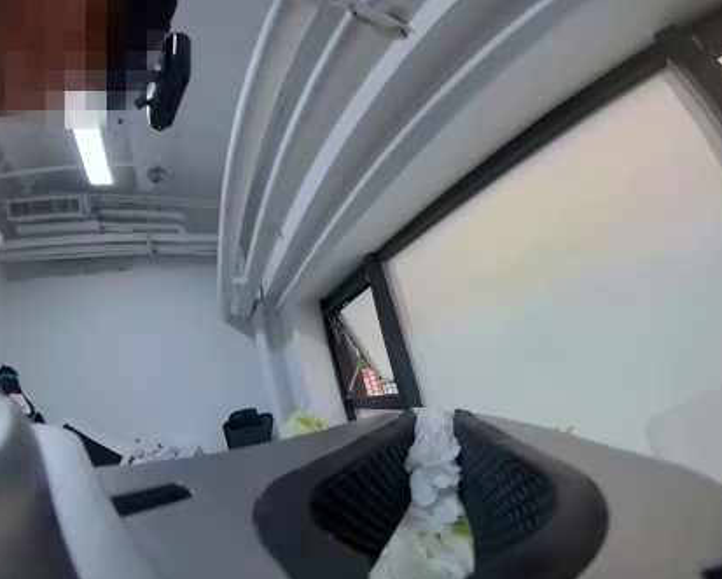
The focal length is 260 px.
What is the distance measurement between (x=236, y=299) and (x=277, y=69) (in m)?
2.091

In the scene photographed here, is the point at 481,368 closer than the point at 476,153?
No

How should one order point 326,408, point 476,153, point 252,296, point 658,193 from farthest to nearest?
point 252,296 > point 326,408 > point 476,153 > point 658,193

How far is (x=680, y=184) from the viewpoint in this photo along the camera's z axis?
342 millimetres

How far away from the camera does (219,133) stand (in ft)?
6.435

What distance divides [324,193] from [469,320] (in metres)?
0.915

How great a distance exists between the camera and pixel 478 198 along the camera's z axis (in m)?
0.969

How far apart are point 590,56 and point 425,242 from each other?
39.70 inches

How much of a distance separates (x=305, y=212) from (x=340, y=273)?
497 mm

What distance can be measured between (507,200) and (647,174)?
19.55 inches

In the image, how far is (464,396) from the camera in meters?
1.125

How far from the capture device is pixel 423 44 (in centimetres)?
60.5

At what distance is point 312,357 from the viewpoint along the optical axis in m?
2.123

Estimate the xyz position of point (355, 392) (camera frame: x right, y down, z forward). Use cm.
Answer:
(-6.4, 81.0, 206.4)

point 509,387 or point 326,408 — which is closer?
point 509,387

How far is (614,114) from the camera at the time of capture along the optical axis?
468mm

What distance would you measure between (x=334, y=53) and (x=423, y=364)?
4.500 feet

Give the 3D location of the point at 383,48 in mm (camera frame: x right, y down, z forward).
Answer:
(19, -685, 600)

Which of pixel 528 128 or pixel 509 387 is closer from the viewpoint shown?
pixel 528 128

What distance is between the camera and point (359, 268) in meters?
1.726

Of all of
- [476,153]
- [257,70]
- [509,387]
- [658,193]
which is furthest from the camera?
[509,387]

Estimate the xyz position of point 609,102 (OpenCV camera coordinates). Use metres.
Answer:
(0.724, -0.600, 0.467)

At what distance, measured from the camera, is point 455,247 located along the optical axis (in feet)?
3.619
